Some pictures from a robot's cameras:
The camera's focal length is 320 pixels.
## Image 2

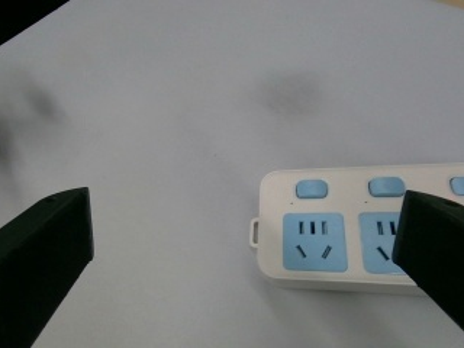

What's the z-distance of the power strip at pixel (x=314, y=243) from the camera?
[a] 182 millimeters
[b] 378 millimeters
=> [a]
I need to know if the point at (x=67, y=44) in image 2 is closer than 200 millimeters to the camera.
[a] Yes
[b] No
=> [b]
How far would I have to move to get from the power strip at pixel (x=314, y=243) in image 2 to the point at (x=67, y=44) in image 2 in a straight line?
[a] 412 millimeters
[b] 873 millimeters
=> [a]
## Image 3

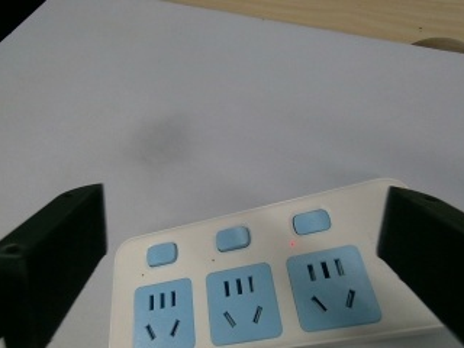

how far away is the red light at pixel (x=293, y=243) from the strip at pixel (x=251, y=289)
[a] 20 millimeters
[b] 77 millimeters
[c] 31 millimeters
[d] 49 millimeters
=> [c]
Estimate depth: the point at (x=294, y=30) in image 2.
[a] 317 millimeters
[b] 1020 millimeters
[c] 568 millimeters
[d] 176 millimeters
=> [a]
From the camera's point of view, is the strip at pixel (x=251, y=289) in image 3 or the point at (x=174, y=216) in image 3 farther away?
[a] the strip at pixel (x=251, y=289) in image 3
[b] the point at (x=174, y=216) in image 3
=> [b]
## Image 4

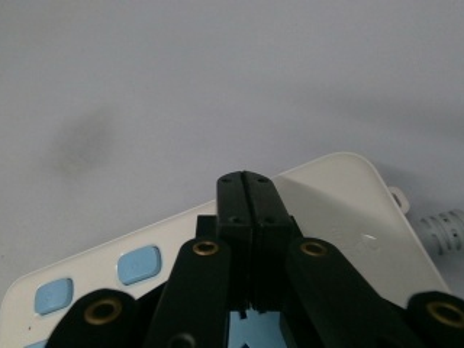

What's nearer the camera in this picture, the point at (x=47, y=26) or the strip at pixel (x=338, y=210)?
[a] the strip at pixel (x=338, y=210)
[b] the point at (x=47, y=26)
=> [a]
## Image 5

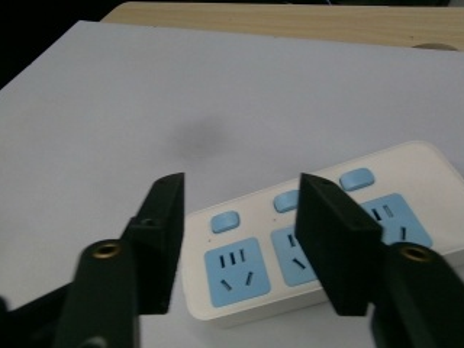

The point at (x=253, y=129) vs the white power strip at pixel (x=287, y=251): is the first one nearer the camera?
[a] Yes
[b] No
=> [b]
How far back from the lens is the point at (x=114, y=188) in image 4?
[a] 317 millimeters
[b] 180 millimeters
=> [b]
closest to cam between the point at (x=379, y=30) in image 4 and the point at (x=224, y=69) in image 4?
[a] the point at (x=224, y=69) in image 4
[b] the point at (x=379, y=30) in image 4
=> [b]
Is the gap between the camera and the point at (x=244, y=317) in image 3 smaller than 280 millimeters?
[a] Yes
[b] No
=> [a]
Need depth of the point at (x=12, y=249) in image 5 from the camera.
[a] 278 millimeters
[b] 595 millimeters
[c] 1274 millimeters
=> [a]
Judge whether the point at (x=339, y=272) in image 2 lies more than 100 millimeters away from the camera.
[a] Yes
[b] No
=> [a]
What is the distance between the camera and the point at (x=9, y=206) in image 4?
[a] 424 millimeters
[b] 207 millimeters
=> [b]
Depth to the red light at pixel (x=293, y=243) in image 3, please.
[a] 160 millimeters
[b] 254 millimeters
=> [a]
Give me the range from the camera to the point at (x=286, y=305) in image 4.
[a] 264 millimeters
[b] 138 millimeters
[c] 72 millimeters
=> [c]
